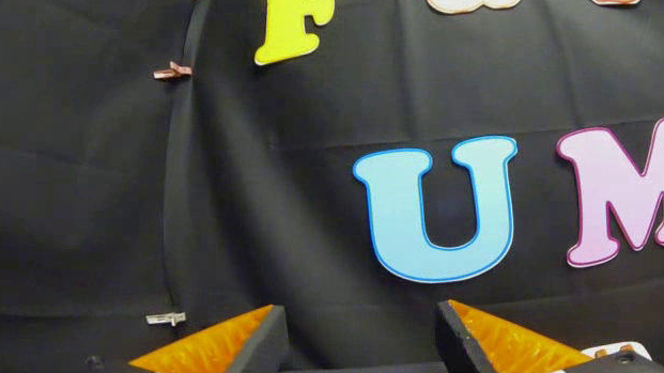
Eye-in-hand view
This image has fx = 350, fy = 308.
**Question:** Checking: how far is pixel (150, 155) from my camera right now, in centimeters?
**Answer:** That's 78.3cm.

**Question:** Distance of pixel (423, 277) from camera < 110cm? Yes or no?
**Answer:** Yes

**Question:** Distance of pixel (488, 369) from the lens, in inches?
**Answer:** The camera is 3.3in from pixel (488, 369).

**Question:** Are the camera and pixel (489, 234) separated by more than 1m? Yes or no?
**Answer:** No

